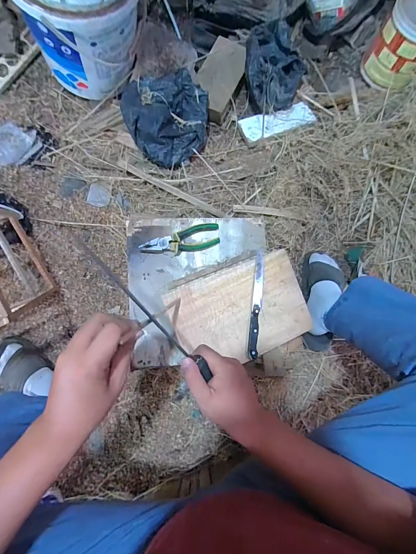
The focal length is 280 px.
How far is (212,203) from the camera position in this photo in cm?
82.8

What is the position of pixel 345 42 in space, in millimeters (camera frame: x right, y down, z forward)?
(432, -741, 898)

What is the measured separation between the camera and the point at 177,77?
2.521 feet

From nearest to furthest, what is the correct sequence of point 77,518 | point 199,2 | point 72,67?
1. point 77,518
2. point 72,67
3. point 199,2

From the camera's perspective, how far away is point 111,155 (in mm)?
865

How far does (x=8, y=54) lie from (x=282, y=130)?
0.83 m

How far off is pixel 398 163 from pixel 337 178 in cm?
15.7

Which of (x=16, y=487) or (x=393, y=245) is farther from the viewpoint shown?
(x=393, y=245)

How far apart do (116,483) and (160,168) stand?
2.793 feet

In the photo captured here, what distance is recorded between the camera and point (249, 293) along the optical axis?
59.9 cm

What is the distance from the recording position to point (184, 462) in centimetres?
72.3

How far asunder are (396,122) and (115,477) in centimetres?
118.9

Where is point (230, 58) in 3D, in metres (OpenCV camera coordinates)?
(0.067, -0.658, 0.857)

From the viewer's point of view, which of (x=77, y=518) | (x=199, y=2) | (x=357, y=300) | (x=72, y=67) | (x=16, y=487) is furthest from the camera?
(x=199, y=2)

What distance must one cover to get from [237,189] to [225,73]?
0.35 m

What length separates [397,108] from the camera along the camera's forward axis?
30.29 inches

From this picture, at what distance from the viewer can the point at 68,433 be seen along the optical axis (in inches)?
11.35

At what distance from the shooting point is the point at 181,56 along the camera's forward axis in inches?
32.70

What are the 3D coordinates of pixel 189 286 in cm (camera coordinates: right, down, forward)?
(-3.8, 2.0, 57.3)

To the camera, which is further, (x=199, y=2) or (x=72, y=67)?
(x=199, y=2)

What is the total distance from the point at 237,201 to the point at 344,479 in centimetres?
69.3

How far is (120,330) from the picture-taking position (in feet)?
0.96
